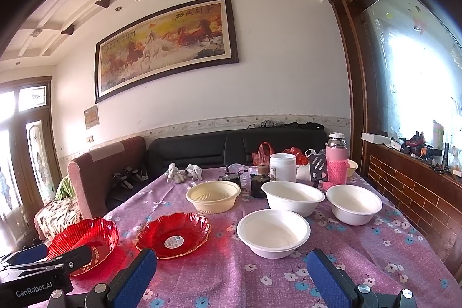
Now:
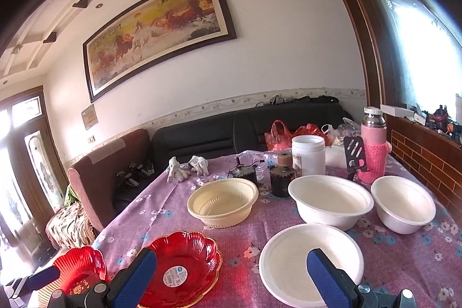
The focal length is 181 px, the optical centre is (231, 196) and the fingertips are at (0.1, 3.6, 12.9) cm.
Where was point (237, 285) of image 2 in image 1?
[220, 247]
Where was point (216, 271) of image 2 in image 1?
[206, 236]
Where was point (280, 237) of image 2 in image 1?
[252, 215]
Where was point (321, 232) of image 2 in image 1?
[283, 215]
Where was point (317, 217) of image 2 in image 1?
[280, 204]
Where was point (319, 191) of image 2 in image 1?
[285, 190]
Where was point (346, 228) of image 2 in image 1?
[303, 215]
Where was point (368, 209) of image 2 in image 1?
[318, 201]
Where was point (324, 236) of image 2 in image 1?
[284, 217]
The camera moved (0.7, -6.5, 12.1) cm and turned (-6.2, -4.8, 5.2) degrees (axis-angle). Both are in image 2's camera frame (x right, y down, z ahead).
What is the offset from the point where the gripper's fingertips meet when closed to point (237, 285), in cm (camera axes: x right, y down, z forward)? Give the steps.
Match in image 1: (220, 247)
Lens distortion: too large to triangulate
Depth ≈ 23.6 cm
Right of the camera ≈ 0.8 cm
Down from the camera ≈ 12.7 cm
Offset = (right, down, depth) − fingertips = (0.8, 12.7, 23.6) − (0.1, 3.6, 12.9) = (0.7, 9.1, 10.7) cm
Would the fingertips close on that exact spot? no
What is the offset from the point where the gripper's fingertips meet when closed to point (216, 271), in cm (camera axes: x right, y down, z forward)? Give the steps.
Match in image 1: (206, 236)
Lens distortion: too large to triangulate
Depth ≈ 23.3 cm
Right of the camera ≈ -2.1 cm
Down from the camera ≈ 10.2 cm
Offset = (right, down, depth) − fingertips = (-2.1, 10.2, 23.3) − (0.1, 3.6, 12.9) = (-2.2, 6.6, 10.4) cm
Would the fingertips close on that exact spot? no
